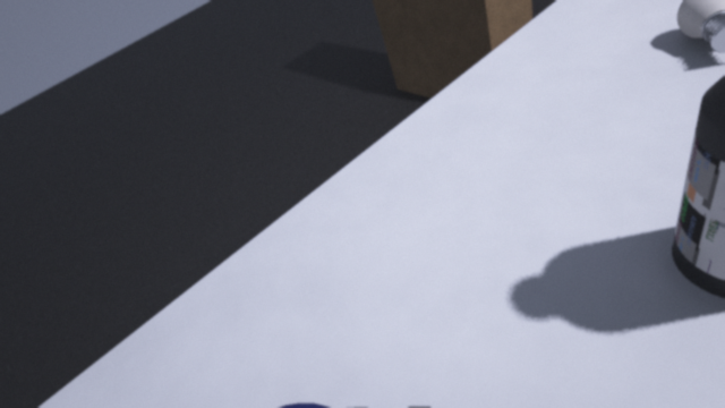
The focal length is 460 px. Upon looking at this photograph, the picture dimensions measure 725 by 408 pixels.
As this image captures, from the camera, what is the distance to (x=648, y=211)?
30.0cm

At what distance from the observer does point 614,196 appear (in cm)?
31.7

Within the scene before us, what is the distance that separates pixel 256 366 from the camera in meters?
0.305

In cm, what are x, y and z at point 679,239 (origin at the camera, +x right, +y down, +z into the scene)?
(17.7, 2.0, 25.5)

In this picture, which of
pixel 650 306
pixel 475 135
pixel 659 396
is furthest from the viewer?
pixel 475 135

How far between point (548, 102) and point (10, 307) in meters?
1.967

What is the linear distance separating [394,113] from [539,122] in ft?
4.777

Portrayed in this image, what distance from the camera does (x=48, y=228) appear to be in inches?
79.39

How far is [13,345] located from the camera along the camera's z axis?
1.501 m

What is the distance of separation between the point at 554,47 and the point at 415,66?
4.393ft

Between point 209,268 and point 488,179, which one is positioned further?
point 209,268

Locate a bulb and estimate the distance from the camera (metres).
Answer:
(704, 22), 0.387 metres

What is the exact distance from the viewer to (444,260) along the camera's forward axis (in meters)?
0.322

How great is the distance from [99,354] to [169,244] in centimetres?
43.0

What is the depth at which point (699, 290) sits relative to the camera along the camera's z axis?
0.252 m

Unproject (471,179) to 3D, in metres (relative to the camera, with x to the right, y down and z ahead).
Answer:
(0.090, -0.020, 0.374)

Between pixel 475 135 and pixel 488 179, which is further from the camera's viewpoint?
pixel 475 135

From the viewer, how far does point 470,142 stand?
41.1 centimetres
